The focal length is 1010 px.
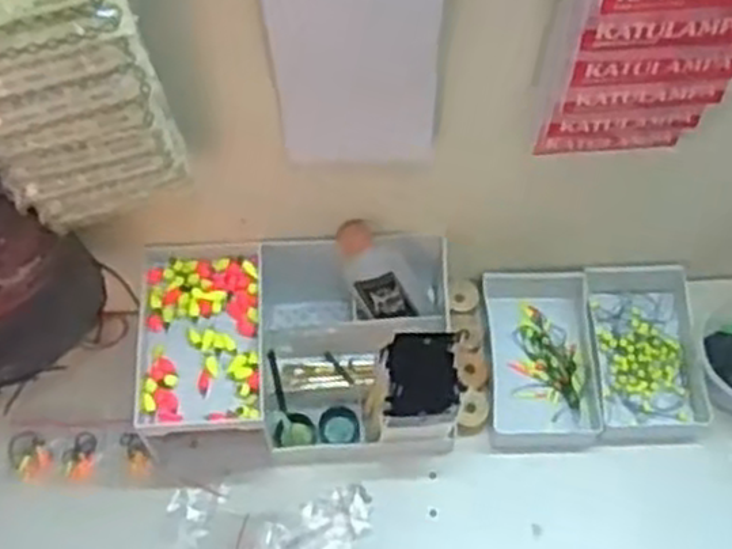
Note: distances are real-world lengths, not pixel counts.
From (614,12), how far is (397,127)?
16.2cm

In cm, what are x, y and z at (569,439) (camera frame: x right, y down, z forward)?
(15.8, 12.8, 77.8)

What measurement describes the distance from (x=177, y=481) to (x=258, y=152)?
0.907 ft

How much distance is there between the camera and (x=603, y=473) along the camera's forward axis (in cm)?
77.5

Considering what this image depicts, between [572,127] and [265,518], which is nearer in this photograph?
[572,127]

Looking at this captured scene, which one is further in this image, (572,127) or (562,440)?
(562,440)

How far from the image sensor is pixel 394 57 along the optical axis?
1.886 ft

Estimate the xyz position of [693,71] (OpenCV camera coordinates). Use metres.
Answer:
(0.189, -0.117, 0.578)

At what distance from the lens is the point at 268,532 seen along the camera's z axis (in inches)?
29.49

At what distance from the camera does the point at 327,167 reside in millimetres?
674

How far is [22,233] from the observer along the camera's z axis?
599 mm

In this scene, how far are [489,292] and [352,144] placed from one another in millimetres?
224

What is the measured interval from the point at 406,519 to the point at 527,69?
0.352 meters

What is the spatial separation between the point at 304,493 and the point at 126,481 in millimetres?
136

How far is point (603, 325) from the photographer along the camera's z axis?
0.829 meters

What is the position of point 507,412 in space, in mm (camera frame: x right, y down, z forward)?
(111, 108, 789)

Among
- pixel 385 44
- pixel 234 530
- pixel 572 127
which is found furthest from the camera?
pixel 234 530

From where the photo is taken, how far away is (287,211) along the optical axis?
73.1cm

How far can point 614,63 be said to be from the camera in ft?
1.861

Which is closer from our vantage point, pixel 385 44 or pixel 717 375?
pixel 385 44

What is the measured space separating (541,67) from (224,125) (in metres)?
0.197

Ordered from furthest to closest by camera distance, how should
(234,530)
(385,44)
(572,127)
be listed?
(234,530), (572,127), (385,44)
